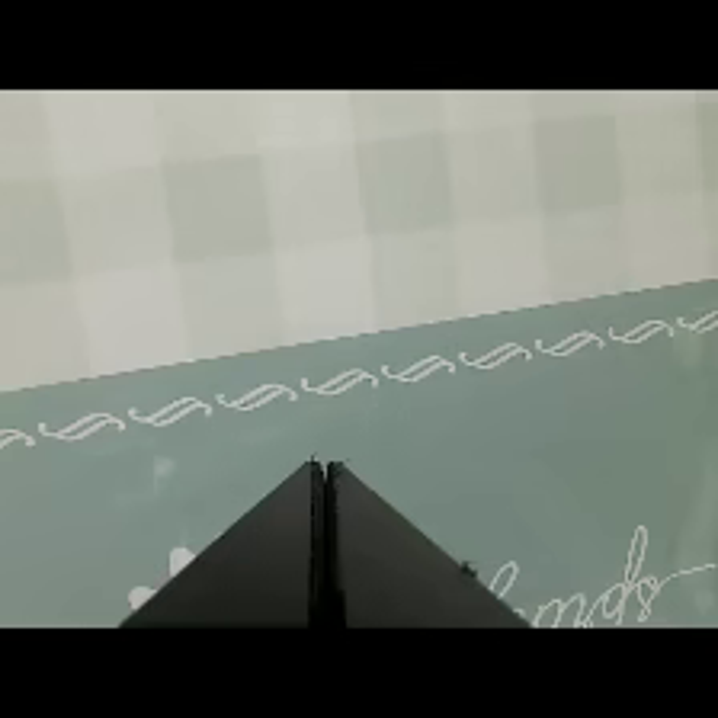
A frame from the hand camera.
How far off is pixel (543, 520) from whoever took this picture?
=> 34.2 cm from the camera.
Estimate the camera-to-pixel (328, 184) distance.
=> Around 31.5 cm.
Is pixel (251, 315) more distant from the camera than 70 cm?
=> No.
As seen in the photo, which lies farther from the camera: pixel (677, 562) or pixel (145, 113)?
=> It would be pixel (677, 562).
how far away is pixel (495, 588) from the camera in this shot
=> Close to 34.1 cm.
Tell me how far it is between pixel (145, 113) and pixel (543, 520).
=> The distance is about 23.9 cm.
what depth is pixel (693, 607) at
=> Its depth is about 36.0 cm.
